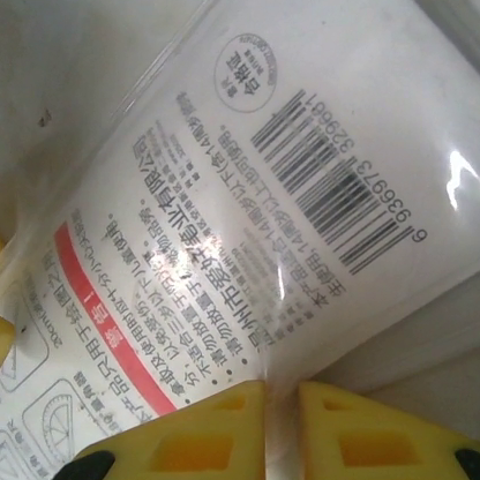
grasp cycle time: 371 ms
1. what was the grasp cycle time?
The grasp cycle time was 371 ms.
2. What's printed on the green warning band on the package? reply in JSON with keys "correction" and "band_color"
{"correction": "The warning band isn't green, it's red with white Chinese characters on it.", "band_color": "red"}
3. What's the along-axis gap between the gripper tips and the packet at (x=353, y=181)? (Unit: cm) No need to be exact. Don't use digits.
One centimetre
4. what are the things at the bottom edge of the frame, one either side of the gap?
yellow gripper fingers
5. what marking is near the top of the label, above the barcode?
There's a round stamp-like mark with Chinese characters inside it.
